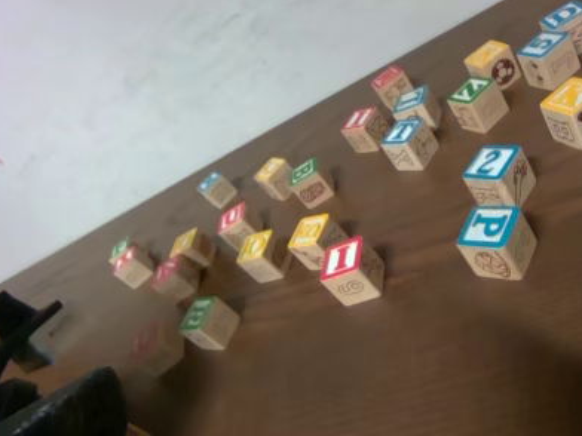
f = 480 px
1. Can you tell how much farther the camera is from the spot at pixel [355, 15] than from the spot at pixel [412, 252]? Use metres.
0.217
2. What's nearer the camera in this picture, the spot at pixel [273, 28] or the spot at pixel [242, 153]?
spot at pixel [273, 28]
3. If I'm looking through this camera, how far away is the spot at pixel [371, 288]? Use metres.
0.312
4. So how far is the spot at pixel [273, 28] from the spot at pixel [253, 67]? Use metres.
0.057
